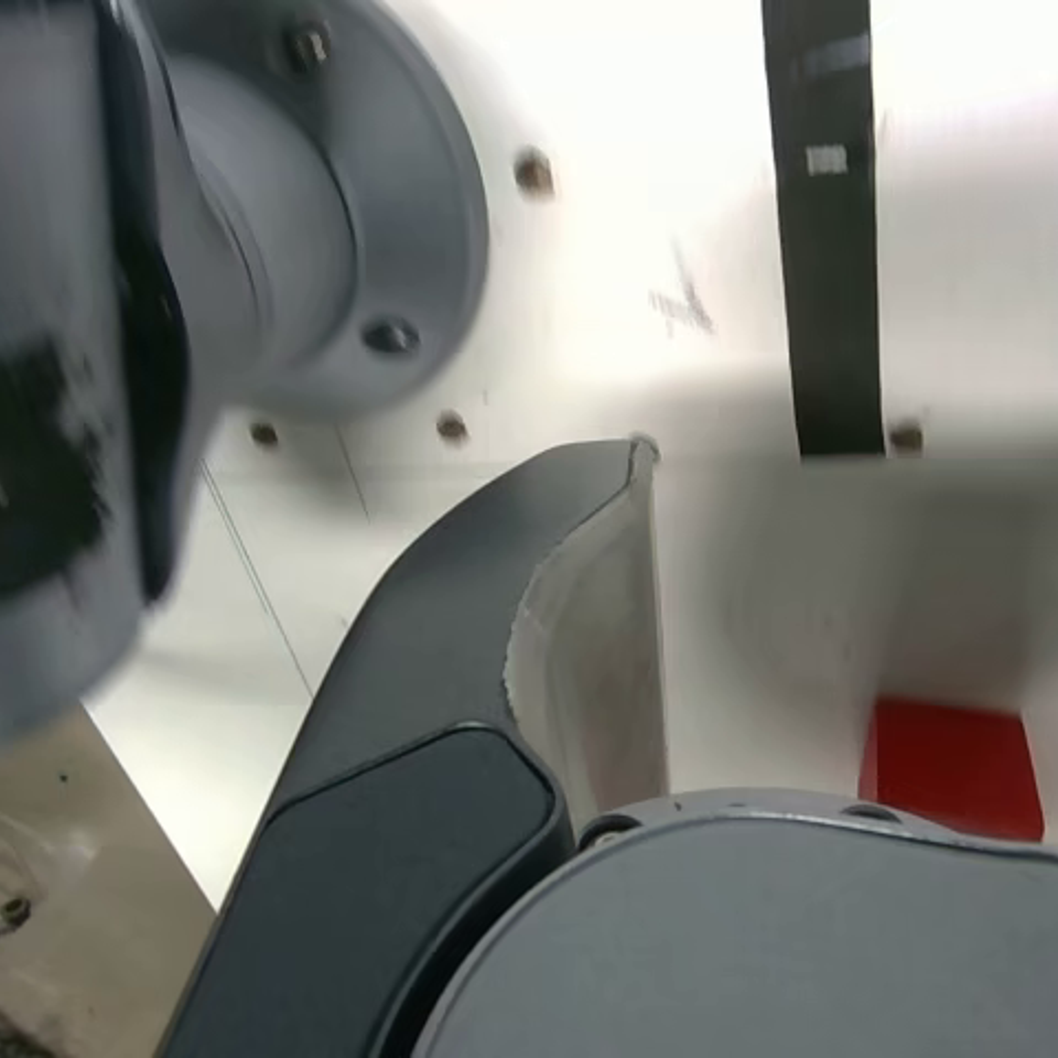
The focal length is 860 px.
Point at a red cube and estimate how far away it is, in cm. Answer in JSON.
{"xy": [955, 763], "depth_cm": 22.5}
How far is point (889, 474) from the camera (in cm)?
20.8
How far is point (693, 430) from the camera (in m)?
0.213
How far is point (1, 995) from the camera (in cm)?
237.1
